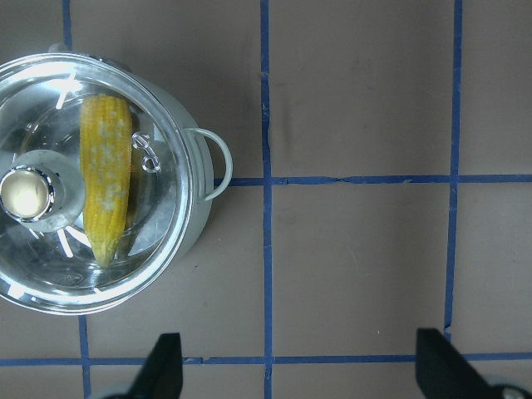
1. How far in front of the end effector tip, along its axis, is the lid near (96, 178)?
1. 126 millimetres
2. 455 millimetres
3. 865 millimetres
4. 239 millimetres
4. 239 millimetres
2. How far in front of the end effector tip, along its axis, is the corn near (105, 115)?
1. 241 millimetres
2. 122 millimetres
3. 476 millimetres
1. 241 millimetres
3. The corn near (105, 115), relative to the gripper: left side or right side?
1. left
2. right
1. left
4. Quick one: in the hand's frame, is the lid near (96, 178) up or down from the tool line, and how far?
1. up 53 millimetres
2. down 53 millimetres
1. up 53 millimetres
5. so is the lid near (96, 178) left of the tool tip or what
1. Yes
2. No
1. Yes
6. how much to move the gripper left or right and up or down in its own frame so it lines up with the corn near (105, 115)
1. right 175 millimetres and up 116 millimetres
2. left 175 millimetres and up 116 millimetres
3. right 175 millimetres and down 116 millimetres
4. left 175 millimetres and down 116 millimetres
2. left 175 millimetres and up 116 millimetres
